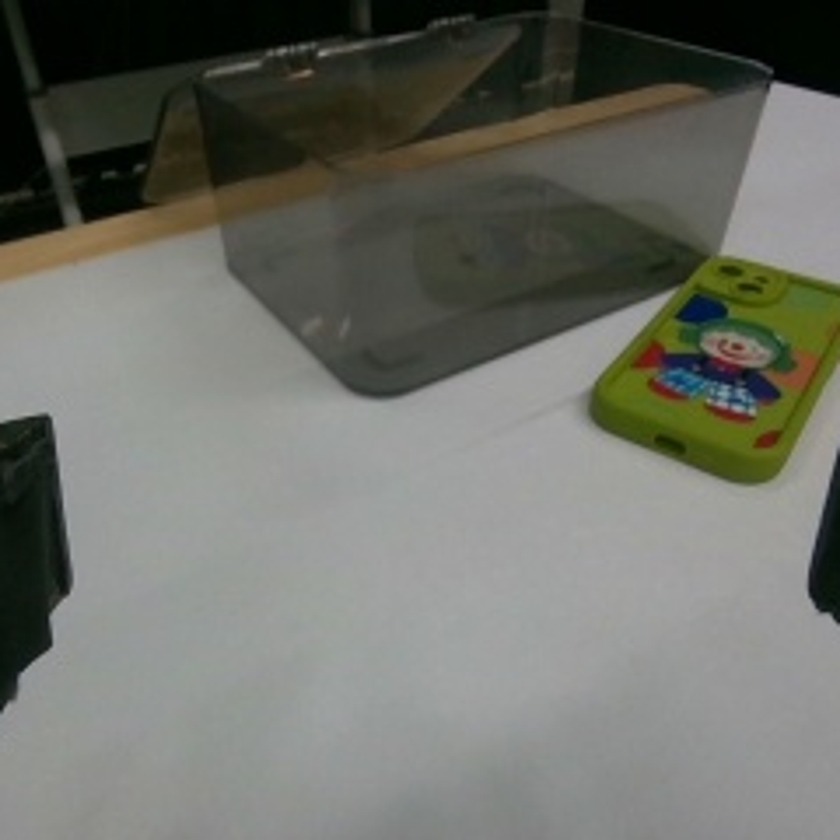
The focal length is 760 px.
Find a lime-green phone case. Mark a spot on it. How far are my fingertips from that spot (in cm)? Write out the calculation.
Where the fingertips would meet: pixel (432, 470), depth ≈ 11.4 cm
Lime-green phone case: pixel (708, 386), depth ≈ 30.6 cm
Ahead = object depth - fingertip depth = 30.6 - 11.4 = 19.2 cm
Right of the fingertips ≈ 12.8 cm
Down from the fingertips ≈ -2.1 cm
Distance = √(ahead² + right² + down²) = √(19.2² + 12.8² + (-2.1)²) = 23.2 cm
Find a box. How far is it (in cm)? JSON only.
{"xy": [477, 169], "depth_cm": 28.0}
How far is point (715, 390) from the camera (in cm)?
30.5
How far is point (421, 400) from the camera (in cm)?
32.3
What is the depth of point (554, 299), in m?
0.34
